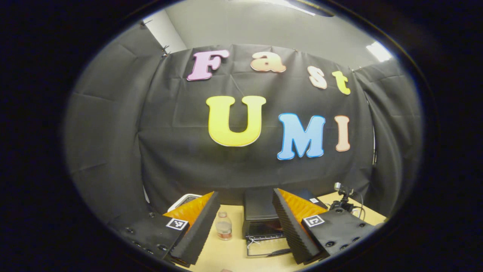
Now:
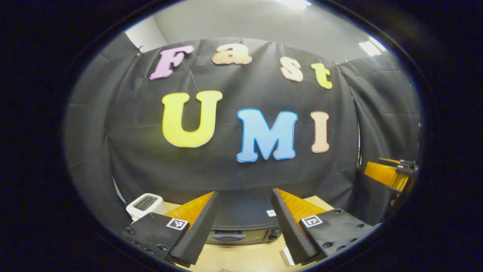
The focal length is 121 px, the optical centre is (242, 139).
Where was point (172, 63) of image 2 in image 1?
[210, 66]
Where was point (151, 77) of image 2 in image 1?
[189, 78]
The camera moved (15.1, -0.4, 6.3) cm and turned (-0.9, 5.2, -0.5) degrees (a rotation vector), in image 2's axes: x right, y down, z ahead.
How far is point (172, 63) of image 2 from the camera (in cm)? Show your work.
In image 1: (210, 66)
Lens distortion: too large to triangulate
Depth ≈ 44.0 cm
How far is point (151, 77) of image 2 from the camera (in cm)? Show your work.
In image 1: (189, 78)
Lens distortion: too large to triangulate
Depth ≈ 43.1 cm
